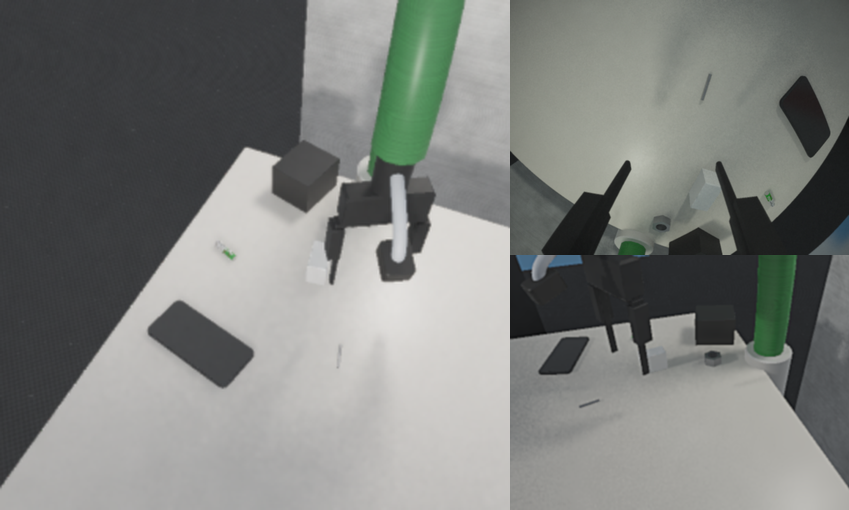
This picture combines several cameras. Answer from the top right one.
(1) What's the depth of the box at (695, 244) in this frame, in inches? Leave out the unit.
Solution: 9.7
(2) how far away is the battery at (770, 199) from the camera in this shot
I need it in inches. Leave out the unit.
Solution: 9.9
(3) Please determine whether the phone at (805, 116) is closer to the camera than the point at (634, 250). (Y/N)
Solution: Y
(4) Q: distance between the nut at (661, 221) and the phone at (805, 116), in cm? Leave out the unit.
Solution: 30.4
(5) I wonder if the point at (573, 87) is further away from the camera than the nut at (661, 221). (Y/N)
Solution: N
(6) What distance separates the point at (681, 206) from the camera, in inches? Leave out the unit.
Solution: 10.4
